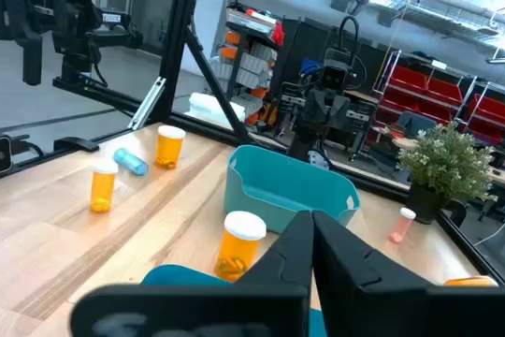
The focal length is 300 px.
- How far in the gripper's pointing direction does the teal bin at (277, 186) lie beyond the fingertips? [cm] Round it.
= 41
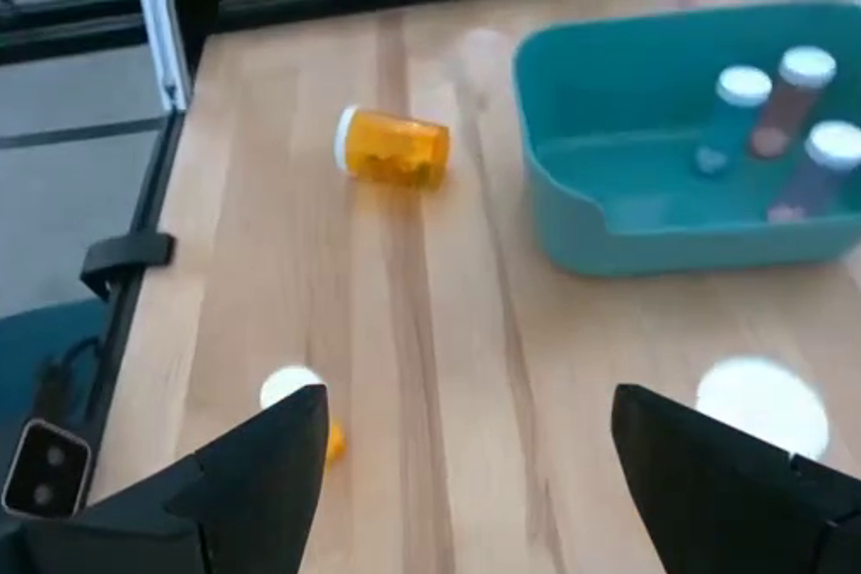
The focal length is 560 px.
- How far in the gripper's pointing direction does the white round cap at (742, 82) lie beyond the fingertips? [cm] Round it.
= 23
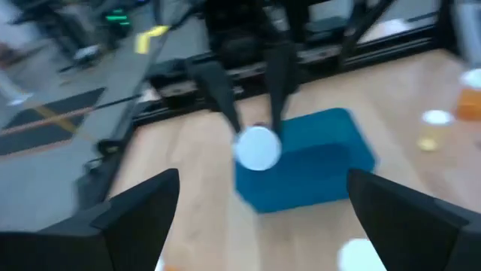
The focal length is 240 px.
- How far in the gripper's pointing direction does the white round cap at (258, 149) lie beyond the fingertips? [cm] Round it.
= 4
